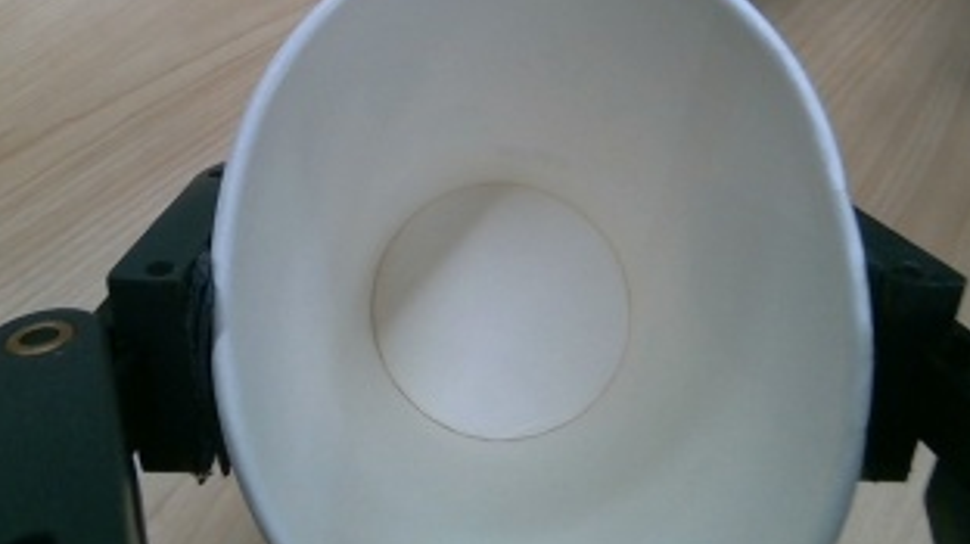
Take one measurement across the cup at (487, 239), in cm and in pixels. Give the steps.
Actual size ≈ 6.9 cm
Edges: (216, 239), (859, 239)
Size in pixels = 859 − 216 = 643 px
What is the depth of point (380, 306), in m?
0.140
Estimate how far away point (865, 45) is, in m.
0.277
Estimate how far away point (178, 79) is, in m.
0.211
